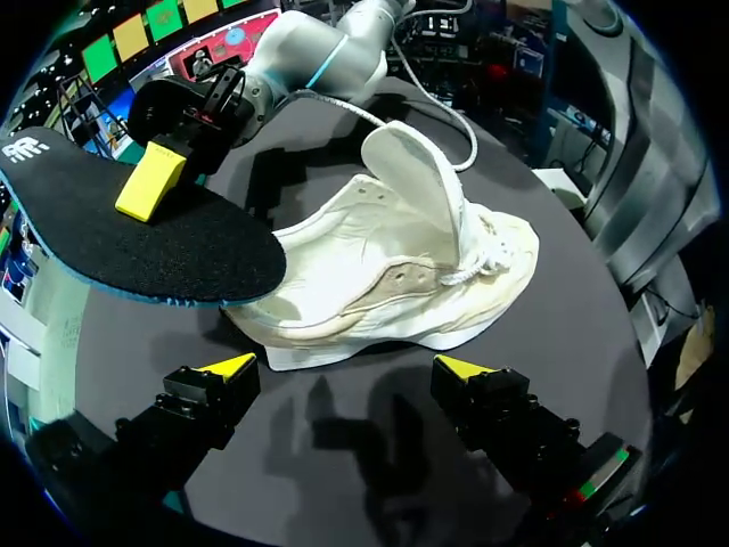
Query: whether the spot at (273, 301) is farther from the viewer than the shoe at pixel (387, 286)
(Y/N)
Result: Y.
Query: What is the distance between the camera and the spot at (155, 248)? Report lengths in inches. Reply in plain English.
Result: Along the camera's viewing axis, the spot at (155, 248) is 3.1in out.
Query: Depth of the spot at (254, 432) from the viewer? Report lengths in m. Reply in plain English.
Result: The spot at (254, 432) is at a depth of 0.169m.
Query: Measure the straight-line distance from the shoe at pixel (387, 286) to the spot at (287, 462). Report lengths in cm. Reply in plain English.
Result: Between the shoe at pixel (387, 286) and the spot at (287, 462), the distance is 17.6cm.
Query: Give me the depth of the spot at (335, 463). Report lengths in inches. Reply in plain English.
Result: From the viewpoint of this photo, the spot at (335, 463) is 6.0in away.
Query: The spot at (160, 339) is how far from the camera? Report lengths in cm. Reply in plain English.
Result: The spot at (160, 339) sits 22.5cm from the camera.
